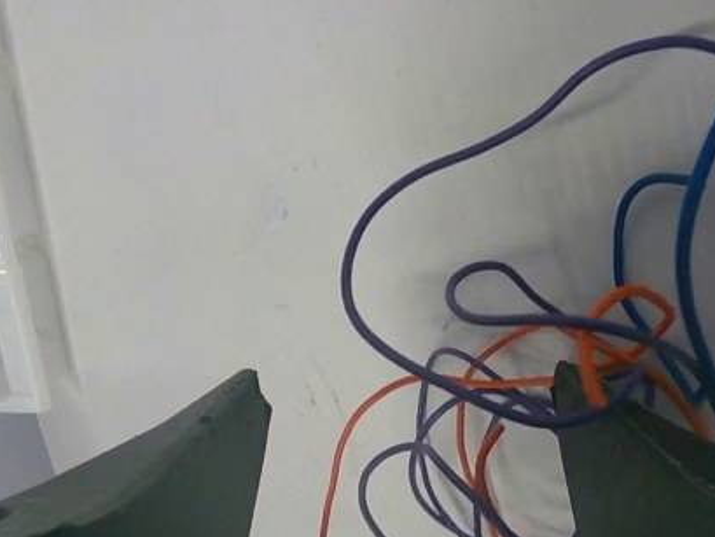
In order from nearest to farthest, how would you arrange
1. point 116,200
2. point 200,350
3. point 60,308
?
point 200,350, point 116,200, point 60,308

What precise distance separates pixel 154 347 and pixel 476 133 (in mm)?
267

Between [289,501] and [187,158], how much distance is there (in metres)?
0.147

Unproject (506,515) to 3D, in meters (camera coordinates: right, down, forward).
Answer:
(0.040, 0.066, 0.177)

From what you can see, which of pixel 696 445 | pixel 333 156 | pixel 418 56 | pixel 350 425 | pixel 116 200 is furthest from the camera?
pixel 116 200

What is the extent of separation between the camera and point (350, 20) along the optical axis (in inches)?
7.11

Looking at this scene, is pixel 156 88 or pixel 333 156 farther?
pixel 156 88

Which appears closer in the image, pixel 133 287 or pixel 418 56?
pixel 418 56

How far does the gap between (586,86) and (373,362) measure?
11.1 cm

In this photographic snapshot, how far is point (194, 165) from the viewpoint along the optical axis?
276 mm

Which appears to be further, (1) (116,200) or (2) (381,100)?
(1) (116,200)

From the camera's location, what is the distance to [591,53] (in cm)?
12.6

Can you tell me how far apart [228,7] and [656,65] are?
0.153 metres

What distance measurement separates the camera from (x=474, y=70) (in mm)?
151

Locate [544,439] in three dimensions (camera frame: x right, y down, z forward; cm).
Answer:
(4.5, 4.1, 16.0)

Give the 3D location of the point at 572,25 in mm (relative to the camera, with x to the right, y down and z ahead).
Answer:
(41, -46, 128)

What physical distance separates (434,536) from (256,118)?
0.146 meters

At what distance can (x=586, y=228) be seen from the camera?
0.136m

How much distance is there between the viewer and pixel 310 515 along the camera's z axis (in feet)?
0.897

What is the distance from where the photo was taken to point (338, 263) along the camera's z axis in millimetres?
213

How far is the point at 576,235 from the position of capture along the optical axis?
13.9 centimetres

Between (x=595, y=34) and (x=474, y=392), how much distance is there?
0.089m

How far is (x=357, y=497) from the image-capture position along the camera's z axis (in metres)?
0.239
